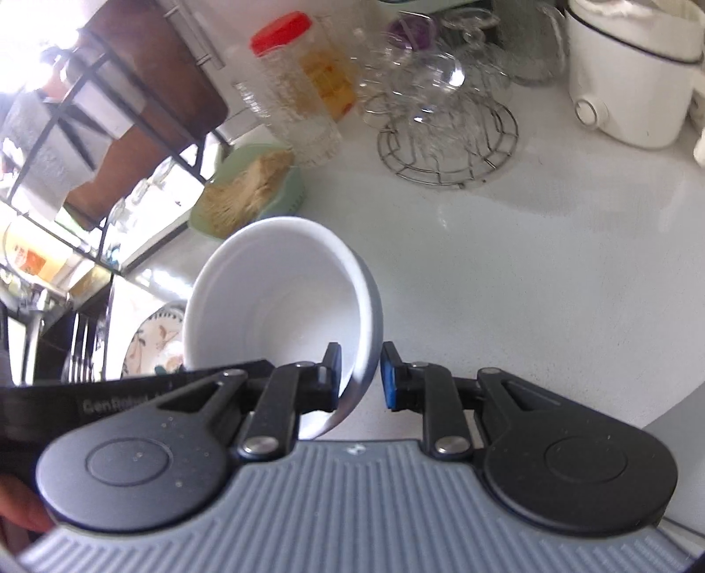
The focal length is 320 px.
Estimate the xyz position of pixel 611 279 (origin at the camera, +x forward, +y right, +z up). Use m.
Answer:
(0.223, 0.227, -0.008)

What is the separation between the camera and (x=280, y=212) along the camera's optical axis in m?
0.353

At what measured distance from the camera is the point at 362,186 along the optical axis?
1.227ft

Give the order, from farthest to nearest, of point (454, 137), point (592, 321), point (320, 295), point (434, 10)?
point (434, 10), point (454, 137), point (592, 321), point (320, 295)

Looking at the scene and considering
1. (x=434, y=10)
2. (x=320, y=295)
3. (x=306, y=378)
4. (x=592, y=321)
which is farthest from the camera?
(x=434, y=10)

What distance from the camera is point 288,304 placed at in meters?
0.180

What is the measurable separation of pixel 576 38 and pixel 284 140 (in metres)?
0.376

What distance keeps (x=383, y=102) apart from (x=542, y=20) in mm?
230

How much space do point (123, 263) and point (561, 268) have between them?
0.683 m

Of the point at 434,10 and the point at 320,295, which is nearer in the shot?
the point at 320,295

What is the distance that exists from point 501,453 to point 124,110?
46.0 centimetres

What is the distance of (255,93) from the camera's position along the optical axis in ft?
1.123

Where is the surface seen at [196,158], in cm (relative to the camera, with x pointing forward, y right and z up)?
(42.6, -23.9, 16.8)

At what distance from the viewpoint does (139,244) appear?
507 millimetres

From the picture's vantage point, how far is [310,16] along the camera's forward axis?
347 mm

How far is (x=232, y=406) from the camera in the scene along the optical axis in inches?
2.90

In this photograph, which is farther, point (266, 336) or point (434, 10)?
point (434, 10)

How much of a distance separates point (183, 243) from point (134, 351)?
195mm

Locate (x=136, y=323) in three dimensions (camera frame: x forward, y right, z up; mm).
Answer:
(442, -362, -89)

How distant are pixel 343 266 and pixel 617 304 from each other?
24.5 cm

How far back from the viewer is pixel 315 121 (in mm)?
385

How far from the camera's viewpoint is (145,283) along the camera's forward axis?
1.563ft

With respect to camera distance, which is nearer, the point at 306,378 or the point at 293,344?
the point at 306,378
